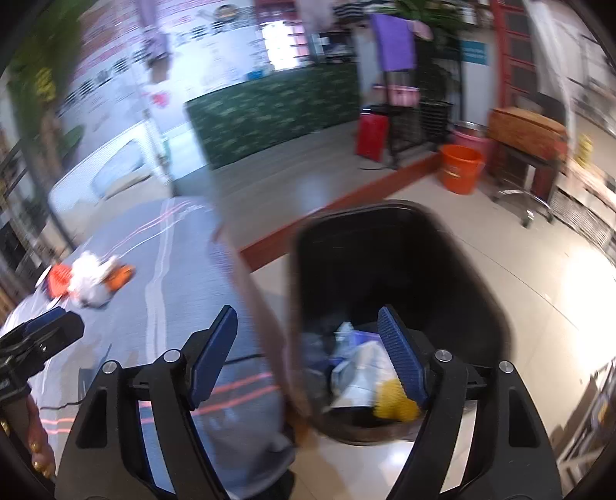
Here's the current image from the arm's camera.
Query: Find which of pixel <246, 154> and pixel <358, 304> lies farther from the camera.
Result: pixel <246, 154>
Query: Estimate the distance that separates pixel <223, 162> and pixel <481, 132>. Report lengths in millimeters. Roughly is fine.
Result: 2180 mm
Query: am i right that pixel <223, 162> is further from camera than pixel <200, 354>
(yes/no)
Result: yes
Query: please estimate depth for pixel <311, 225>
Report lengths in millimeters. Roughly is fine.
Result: 327 mm
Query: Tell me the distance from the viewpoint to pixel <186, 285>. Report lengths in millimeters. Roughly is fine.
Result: 212 mm
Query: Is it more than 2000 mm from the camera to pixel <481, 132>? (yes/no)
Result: no
